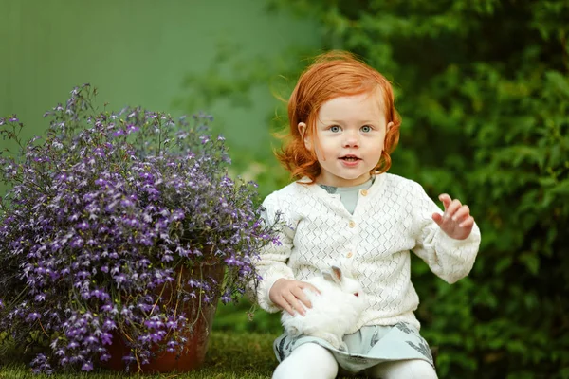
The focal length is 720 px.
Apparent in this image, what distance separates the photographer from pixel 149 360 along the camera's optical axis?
228cm

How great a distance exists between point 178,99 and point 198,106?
119 millimetres

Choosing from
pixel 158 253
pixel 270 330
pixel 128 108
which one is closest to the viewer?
pixel 158 253

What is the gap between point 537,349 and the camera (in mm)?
3648

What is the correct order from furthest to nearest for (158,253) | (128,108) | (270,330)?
(270,330) → (128,108) → (158,253)

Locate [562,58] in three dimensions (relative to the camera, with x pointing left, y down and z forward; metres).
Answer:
(-1.47, -0.69, 3.83)

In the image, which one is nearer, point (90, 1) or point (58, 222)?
point (58, 222)

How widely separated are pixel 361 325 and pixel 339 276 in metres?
0.21

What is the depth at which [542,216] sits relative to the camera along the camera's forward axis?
3.59 meters

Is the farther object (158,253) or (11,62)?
(11,62)

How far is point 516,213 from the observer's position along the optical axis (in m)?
3.64

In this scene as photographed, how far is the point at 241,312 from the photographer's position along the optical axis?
3949 mm

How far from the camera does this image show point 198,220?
2182 millimetres

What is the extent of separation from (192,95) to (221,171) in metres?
1.77

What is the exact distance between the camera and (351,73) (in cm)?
244

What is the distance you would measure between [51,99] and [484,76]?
2.49 m

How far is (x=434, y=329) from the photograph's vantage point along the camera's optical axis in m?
3.85

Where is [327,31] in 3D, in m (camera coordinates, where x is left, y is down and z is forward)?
(-0.25, -0.93, 4.25)

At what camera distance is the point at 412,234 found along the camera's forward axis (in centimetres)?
243

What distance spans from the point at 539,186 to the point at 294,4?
5.54 ft

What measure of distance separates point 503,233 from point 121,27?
2.55 metres

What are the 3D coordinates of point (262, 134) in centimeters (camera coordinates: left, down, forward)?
(14, -35, 461)

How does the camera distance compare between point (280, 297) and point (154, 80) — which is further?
point (154, 80)
